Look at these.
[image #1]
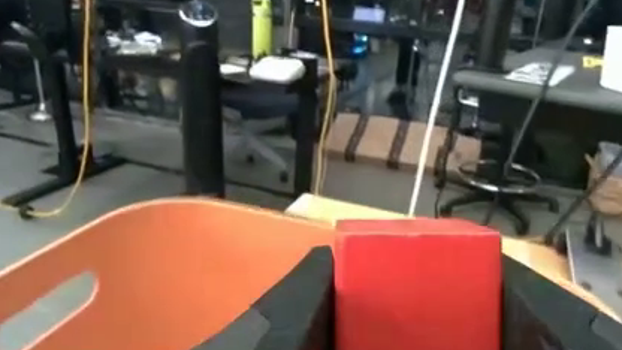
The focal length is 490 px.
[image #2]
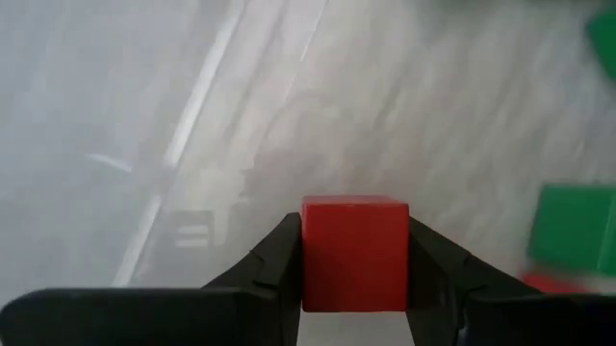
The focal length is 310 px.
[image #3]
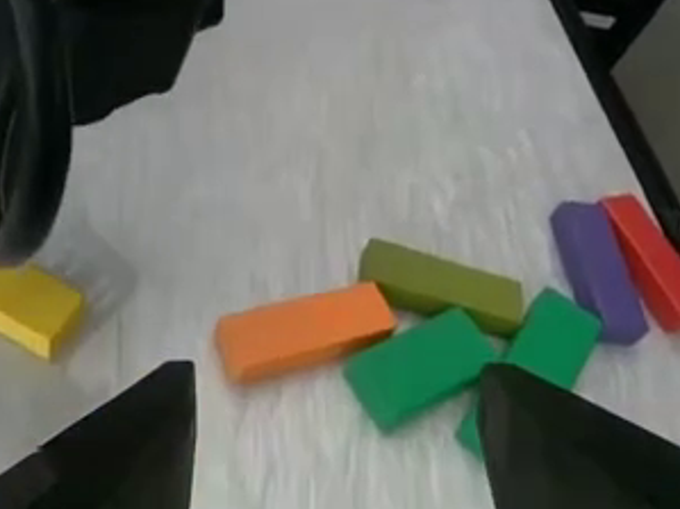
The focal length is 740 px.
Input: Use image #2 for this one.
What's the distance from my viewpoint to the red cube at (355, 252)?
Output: 0.08 m
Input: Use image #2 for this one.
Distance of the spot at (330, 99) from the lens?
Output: 0.13 m
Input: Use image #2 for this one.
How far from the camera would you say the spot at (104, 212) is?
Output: 0.12 m
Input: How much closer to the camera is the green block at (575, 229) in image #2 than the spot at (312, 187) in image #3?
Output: 0.25 m
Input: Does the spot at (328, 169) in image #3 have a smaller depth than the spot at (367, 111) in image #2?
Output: no
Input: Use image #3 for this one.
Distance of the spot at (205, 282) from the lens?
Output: 0.31 m
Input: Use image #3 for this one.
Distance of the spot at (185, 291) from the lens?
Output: 0.30 m
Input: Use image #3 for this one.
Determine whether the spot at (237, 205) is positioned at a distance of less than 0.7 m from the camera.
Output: yes
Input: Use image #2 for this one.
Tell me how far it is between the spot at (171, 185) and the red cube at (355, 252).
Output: 0.08 m
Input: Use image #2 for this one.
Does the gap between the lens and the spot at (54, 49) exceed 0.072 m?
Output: yes
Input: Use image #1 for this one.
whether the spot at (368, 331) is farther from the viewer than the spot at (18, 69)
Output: no
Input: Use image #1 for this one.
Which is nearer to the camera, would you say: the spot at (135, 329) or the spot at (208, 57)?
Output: the spot at (135, 329)
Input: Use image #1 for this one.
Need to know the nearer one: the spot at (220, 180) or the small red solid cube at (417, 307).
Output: the small red solid cube at (417, 307)
